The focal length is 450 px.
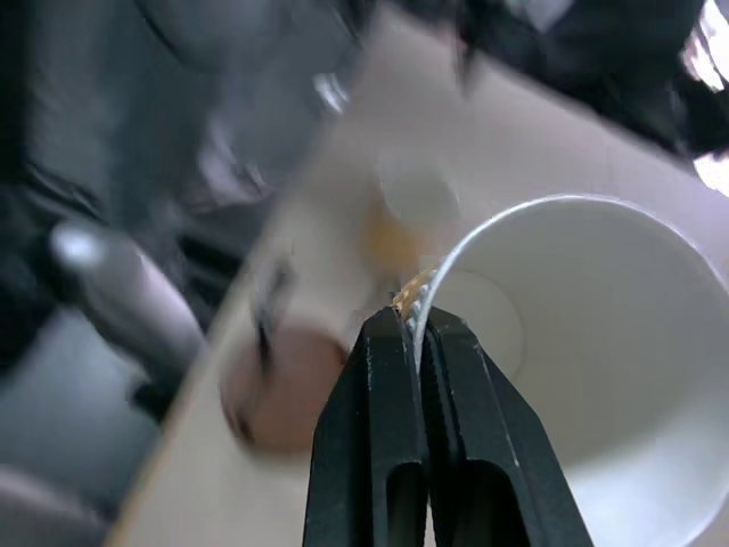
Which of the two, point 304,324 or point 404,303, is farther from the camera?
point 304,324

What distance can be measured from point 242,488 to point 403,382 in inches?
10.66

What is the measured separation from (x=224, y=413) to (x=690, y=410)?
27.5 cm

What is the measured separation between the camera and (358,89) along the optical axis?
0.552 m

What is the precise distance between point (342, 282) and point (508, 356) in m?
0.260

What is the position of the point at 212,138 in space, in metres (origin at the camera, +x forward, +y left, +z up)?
(0.860, 0.283, 0.260)

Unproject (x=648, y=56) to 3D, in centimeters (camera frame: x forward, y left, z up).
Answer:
(93.3, -60.5, 45.6)

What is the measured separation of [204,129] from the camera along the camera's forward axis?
81.7 cm

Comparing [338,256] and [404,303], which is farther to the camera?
[338,256]

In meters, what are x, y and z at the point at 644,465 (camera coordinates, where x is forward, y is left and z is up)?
(0.105, -0.067, -0.045)

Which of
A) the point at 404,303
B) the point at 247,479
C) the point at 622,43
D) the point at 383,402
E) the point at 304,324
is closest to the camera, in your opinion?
the point at 383,402

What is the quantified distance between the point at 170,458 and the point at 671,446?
28.0cm

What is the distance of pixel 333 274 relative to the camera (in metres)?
0.401

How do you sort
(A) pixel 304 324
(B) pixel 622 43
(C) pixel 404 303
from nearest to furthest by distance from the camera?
(C) pixel 404 303, (A) pixel 304 324, (B) pixel 622 43

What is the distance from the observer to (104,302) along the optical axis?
0.464 m

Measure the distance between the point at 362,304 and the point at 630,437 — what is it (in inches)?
11.43

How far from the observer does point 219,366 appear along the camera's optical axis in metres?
0.324

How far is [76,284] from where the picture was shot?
1.461 feet

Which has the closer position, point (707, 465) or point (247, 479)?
point (707, 465)

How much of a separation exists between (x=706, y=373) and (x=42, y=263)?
1.695ft

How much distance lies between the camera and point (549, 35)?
0.935 meters

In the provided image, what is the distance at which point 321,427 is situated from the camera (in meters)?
0.064

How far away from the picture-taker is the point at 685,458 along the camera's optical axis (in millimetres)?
100
